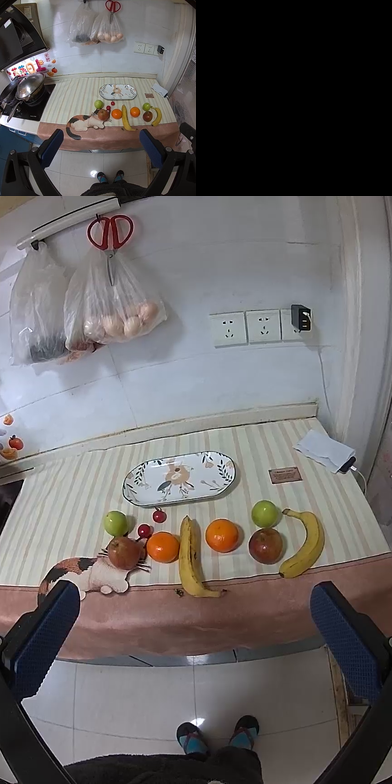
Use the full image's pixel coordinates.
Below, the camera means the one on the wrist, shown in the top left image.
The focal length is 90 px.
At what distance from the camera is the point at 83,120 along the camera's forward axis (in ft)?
1.820

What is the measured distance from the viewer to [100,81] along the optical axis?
31.43 inches

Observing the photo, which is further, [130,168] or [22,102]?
[130,168]

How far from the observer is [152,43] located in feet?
1.817

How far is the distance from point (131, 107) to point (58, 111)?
51.2 cm

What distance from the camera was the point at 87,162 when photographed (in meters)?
0.993

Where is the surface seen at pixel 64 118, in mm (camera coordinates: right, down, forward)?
(-227, 132, 577)

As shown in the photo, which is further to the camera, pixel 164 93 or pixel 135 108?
pixel 164 93

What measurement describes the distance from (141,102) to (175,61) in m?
0.454

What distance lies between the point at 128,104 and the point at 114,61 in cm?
37.9

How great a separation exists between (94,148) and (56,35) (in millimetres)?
872

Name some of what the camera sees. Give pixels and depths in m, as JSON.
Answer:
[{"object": "banana", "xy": [125, 118], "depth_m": 0.510}, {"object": "phone", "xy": [160, 90], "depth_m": 0.664}, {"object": "lidded wok", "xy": [30, 87], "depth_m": 0.571}, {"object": "green apple", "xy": [98, 103], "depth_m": 0.574}, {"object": "dark red apple", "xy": [147, 116], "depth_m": 0.489}, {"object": "patterned oval plate", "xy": [118, 94], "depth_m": 0.679}]

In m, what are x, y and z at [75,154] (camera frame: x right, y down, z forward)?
(-0.322, 0.773, 1.066)

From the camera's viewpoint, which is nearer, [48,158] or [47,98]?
[48,158]

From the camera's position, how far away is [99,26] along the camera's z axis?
45.0 cm

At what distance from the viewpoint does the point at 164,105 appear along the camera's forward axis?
580mm

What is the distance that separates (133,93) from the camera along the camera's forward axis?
26.13 inches

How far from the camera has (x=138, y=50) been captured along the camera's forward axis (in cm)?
62.3
